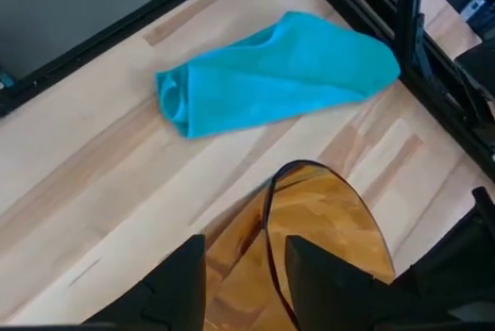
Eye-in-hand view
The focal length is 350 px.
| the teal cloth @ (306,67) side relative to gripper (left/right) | Right. |
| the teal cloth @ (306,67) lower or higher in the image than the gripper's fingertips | Higher. |
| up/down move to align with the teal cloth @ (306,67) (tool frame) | Up: 0.052 m. |
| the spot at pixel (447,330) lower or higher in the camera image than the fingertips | Lower. |
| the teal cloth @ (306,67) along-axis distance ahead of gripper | 0.327 m. |
